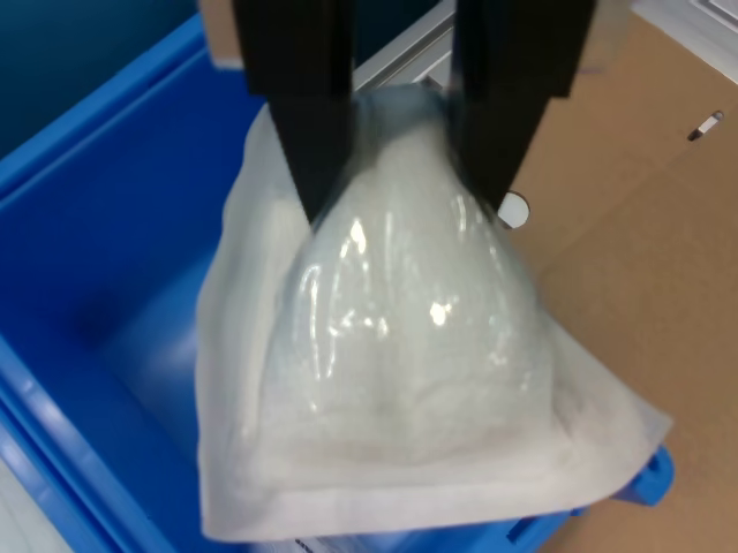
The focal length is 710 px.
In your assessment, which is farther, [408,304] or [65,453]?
[65,453]

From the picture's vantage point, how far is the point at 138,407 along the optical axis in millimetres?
340

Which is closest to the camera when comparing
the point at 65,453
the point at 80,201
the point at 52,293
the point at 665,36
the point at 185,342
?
the point at 65,453

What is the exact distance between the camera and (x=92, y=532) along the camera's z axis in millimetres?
221

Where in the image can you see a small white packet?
(392, 379)

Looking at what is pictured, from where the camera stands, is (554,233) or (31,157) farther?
(554,233)

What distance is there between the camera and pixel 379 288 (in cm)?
11.1

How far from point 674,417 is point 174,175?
26.0cm

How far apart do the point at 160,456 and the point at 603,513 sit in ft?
0.67

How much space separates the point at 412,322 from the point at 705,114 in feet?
1.21

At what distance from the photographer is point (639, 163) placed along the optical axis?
40.6cm

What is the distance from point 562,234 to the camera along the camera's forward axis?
0.39 m

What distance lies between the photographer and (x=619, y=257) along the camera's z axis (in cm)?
38.5

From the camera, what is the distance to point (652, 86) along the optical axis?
42.5 centimetres

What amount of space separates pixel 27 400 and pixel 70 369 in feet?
0.17

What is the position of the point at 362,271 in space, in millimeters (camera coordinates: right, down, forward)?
(-1, -1, 111)

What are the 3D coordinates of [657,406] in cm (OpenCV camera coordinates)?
(14.0, 6.4, 35.2)

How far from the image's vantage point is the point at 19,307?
0.28 m
